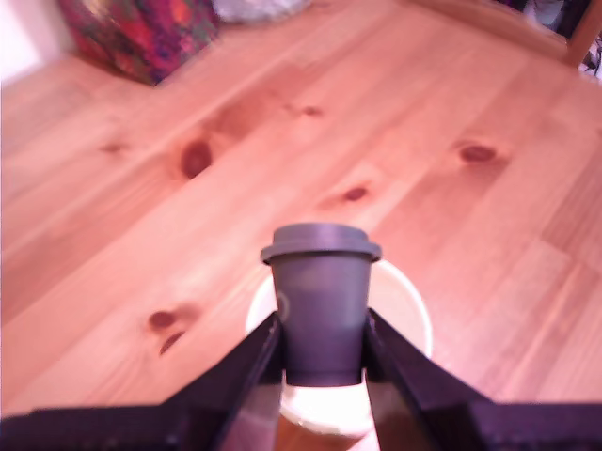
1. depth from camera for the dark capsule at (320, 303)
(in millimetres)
111 mm
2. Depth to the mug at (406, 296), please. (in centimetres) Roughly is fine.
20 cm
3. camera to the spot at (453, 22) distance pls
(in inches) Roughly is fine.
18 in
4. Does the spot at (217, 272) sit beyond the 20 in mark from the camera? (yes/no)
no
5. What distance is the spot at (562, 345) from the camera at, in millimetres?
262 mm
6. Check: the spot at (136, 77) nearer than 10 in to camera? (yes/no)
no
